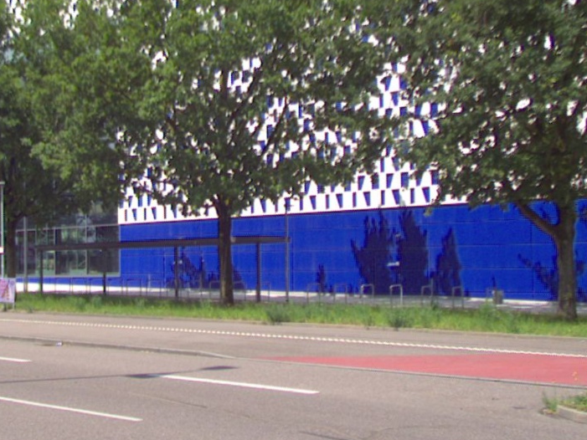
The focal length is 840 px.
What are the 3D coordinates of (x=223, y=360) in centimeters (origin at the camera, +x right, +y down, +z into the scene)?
(-137, 268, 1638)

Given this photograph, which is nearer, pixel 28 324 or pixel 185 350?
pixel 185 350

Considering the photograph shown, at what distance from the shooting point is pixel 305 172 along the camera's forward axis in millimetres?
27655

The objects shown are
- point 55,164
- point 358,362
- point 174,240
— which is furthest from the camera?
point 174,240

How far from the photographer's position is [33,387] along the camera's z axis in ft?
35.9

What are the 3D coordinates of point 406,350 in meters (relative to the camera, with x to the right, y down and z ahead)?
(2.24, 2.60, 17.66)

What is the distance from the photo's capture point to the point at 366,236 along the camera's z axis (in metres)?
41.6

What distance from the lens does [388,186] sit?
135 feet

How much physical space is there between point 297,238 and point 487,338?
23.8 meters

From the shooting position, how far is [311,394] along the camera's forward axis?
11.4 m

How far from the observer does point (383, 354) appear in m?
17.0

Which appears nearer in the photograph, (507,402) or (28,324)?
(507,402)

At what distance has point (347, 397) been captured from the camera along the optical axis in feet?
36.3

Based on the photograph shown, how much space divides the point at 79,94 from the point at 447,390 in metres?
18.1

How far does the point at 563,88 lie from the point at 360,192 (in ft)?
67.1

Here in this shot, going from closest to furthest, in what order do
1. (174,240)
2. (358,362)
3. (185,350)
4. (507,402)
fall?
(507,402) < (358,362) < (185,350) < (174,240)

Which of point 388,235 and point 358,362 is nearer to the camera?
point 358,362

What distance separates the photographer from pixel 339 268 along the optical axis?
1658 inches

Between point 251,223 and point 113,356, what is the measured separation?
92.7ft

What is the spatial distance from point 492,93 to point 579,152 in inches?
139

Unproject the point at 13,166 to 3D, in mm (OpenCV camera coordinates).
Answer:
(-12800, -2446, 36913)

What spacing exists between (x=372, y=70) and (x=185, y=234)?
22691 mm

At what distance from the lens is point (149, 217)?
47545 millimetres
